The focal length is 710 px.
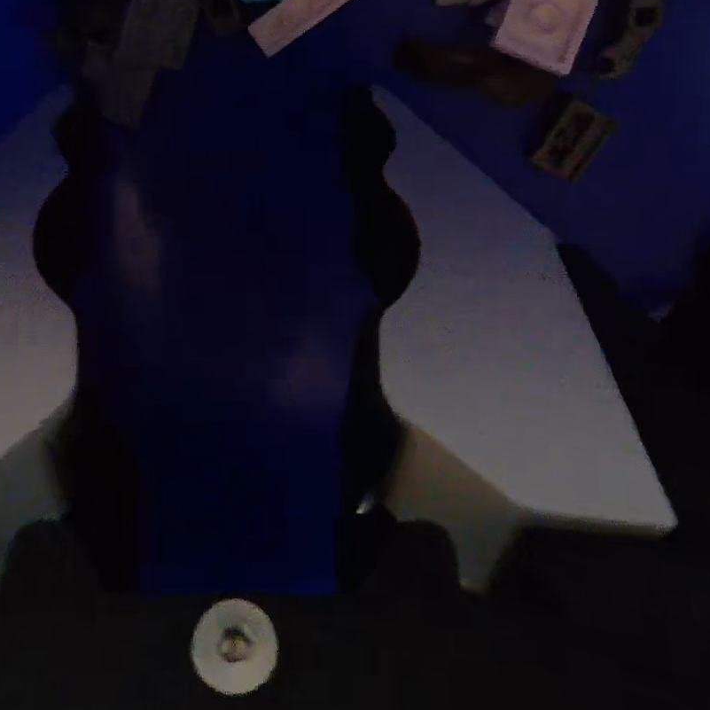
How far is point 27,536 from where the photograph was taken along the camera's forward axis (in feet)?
0.203

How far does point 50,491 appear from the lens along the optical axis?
2.86 inches

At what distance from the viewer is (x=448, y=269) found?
92mm

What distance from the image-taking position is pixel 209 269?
0.549ft

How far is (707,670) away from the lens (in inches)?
2.59

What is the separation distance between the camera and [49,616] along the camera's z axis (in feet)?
0.183
